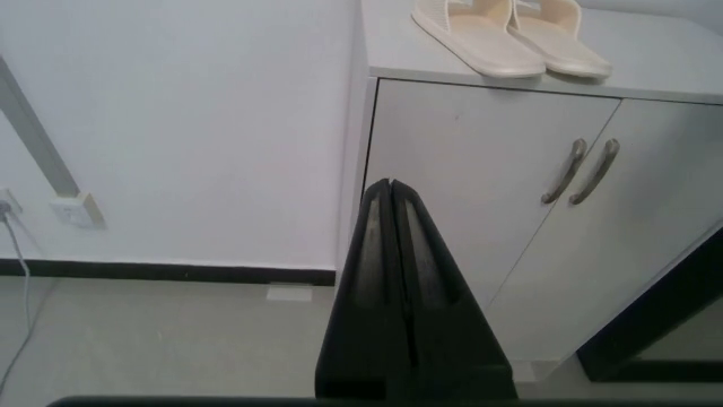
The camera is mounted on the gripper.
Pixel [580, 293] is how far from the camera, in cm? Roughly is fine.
64
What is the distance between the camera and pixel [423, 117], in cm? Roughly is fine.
38
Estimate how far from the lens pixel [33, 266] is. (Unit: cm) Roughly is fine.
94
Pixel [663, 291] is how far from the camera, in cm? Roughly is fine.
74
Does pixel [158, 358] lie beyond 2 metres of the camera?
no
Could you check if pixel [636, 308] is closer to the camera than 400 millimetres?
no
